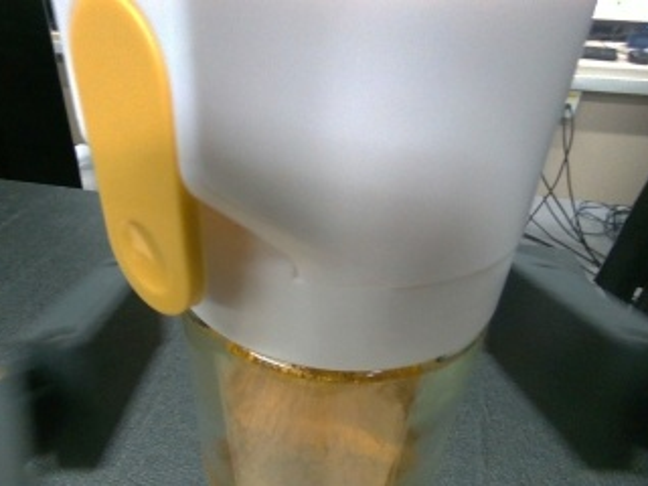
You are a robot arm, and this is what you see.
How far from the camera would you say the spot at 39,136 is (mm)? ~1177 millimetres
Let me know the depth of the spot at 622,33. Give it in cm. ~150 centimetres
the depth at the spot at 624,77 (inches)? ~50 inches
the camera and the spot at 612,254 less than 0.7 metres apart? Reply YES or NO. NO
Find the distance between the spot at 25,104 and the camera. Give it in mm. ~1136 millimetres
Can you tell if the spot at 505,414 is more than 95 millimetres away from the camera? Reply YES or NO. YES
